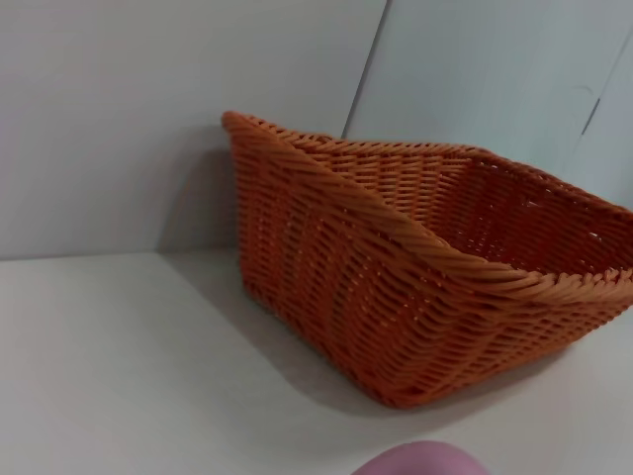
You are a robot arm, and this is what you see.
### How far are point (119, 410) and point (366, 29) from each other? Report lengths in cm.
29.2

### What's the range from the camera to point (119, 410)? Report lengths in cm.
23.5

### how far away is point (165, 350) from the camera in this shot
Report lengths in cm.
28.0

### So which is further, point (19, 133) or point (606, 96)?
point (606, 96)

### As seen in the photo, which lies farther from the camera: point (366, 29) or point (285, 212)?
point (366, 29)

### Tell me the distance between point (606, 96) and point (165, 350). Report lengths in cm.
62.4

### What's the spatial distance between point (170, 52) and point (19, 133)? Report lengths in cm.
8.7

